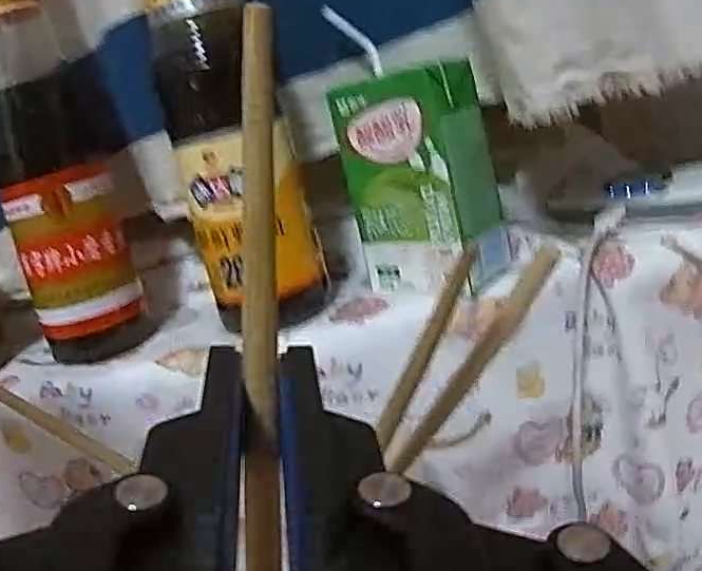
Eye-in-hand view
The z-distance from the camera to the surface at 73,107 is 30.6 centimetres.
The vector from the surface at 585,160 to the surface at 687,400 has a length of 16.3 centimetres.
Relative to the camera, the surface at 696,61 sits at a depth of 26.0 centimetres.
